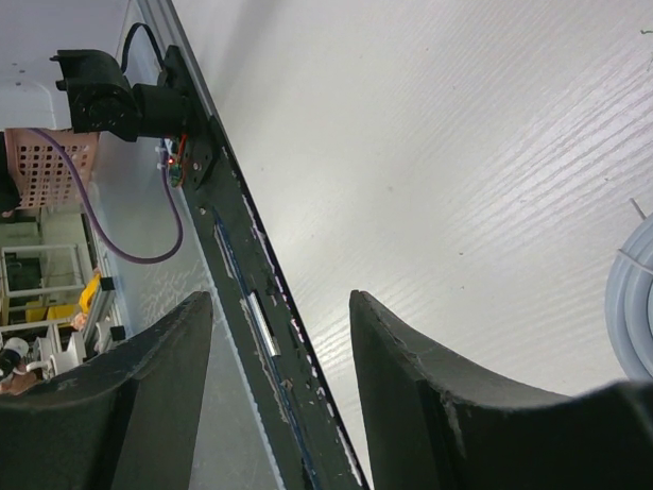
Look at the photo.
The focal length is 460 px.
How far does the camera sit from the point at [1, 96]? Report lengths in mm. 414
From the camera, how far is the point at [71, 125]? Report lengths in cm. 46.4
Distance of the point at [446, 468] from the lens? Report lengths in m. 0.063
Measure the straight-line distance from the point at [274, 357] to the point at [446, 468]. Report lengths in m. 0.401
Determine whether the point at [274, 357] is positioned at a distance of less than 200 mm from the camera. no
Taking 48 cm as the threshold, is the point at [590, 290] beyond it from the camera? no
